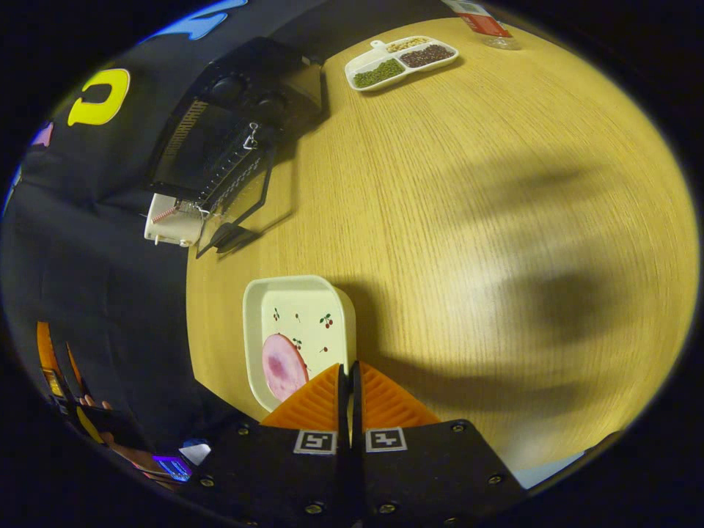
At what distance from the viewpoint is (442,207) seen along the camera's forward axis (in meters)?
0.150

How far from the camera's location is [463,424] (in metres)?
0.061

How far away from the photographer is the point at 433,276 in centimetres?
14.9

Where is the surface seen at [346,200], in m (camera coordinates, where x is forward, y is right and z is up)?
(0.206, -0.005, 0.066)

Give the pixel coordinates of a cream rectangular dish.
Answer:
(307, 311)

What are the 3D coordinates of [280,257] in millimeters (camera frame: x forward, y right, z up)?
(258, -81, 8)

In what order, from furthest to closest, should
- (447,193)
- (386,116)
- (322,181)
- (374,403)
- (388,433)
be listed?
(322,181) > (386,116) > (447,193) > (374,403) > (388,433)

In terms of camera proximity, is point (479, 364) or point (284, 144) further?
point (284, 144)

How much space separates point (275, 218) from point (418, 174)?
7.41 inches

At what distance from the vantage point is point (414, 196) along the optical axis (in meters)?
0.164

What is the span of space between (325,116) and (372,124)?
10.1cm

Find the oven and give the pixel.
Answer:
[219,138]

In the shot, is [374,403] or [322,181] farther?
[322,181]

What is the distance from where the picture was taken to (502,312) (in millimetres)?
117

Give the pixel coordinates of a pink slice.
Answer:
[282,365]

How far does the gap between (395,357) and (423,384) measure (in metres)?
0.032

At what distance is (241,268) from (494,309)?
1.066 ft

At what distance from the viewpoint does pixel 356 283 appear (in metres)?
0.188

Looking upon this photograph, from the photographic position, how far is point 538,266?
10.6 cm

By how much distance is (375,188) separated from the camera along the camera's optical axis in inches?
7.36
